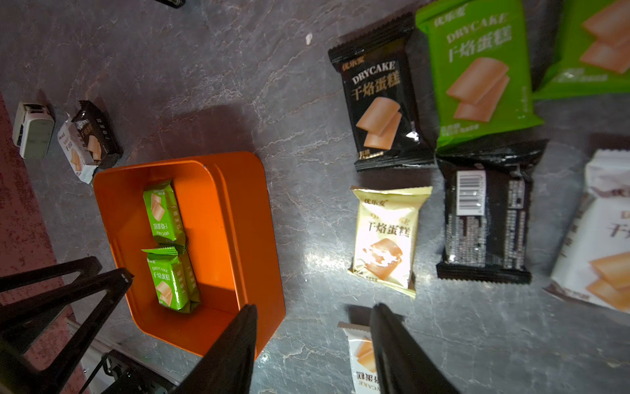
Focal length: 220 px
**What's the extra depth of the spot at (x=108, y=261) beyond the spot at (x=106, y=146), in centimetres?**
around 9.9 cm

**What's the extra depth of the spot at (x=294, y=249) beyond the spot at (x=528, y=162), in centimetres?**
around 9.5 cm

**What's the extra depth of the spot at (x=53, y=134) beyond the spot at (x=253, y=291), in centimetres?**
around 18.3 cm

